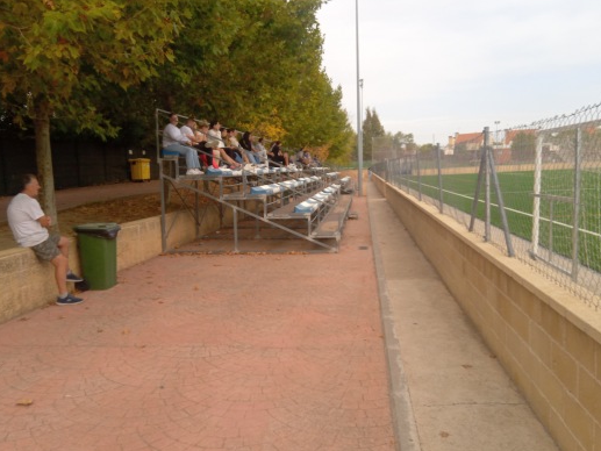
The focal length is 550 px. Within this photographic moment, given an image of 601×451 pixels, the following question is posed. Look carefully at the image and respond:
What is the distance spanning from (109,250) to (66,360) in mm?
3094

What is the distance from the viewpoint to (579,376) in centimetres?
319

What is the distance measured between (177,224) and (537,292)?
966 cm

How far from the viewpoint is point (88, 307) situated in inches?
283

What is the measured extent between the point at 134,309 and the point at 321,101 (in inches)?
1383

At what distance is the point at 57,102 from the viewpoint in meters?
8.17

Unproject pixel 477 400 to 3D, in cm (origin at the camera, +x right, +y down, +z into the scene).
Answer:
(136, 135, 425)

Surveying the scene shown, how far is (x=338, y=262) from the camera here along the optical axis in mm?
10403

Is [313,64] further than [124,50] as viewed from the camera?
Yes

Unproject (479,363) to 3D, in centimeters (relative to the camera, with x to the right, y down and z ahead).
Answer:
(164, 126, 503)

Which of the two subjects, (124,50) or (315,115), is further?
(315,115)

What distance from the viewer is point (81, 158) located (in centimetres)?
2207

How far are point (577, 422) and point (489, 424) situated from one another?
2.43 feet

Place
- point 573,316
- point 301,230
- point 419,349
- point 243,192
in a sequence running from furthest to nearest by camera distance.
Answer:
point 301,230, point 243,192, point 419,349, point 573,316

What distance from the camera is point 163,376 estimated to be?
4818mm

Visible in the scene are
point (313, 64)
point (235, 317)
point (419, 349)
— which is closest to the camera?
point (419, 349)

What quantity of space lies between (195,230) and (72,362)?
28.0 feet

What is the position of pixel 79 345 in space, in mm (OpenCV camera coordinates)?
(-2255, 1229, 5656)

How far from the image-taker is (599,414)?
9.61ft

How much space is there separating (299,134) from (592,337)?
34.0m

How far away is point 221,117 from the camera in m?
15.8

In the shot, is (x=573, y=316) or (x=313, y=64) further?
(x=313, y=64)

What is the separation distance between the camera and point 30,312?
6.89 m
